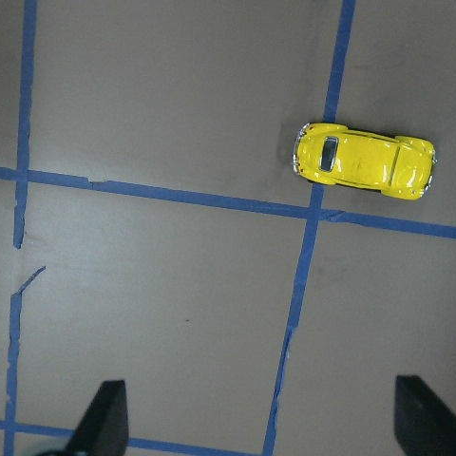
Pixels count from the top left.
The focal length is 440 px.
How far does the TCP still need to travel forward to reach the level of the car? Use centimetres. 18.3
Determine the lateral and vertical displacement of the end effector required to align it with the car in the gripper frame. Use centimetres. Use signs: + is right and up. +7.0, +9.8
